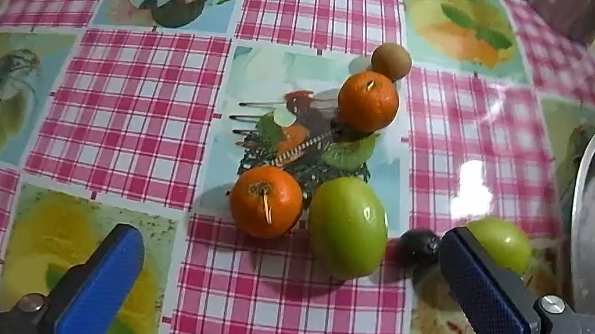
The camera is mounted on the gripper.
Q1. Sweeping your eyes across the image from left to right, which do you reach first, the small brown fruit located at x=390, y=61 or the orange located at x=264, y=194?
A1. the orange

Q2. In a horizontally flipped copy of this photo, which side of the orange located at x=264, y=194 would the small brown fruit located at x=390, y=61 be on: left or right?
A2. left

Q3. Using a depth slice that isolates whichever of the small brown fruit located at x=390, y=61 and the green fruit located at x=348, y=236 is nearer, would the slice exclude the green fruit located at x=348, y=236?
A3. no

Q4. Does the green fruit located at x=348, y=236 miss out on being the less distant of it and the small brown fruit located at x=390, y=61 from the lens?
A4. no

